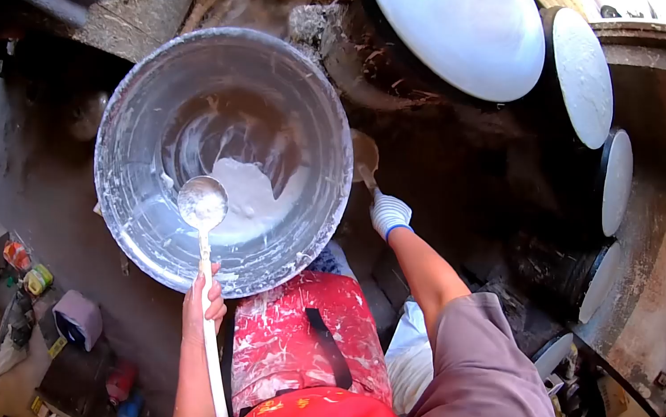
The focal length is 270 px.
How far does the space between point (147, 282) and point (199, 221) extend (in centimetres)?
113.1

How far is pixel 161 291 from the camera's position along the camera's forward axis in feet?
3.85

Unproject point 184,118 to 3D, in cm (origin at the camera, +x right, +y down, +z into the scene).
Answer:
(-35.4, -21.8, 55.8)

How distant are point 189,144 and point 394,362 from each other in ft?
2.82

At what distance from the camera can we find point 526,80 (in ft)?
1.18

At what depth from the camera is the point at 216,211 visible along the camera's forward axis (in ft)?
1.51

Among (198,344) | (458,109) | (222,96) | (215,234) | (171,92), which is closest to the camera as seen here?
(198,344)

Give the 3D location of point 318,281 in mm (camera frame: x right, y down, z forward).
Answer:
(-36, 186, 679)

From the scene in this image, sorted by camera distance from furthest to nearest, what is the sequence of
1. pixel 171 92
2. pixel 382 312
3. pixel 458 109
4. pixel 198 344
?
pixel 382 312
pixel 458 109
pixel 171 92
pixel 198 344

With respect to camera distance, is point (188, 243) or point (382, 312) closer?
point (188, 243)

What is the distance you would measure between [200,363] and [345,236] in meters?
0.96

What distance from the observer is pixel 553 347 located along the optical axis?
0.67 metres

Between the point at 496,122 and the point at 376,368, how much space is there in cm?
73.7

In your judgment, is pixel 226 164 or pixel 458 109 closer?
pixel 226 164

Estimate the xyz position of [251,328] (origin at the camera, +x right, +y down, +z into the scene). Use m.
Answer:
(-0.173, 0.251, 0.519)

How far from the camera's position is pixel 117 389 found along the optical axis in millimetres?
911

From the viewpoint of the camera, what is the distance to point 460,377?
0.666ft

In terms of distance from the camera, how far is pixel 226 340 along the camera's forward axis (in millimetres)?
474

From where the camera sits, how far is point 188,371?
32.2cm

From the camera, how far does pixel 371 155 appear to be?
746 millimetres

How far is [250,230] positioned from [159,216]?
0.773ft

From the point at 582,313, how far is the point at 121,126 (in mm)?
1507

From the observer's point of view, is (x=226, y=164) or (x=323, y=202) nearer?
(x=323, y=202)
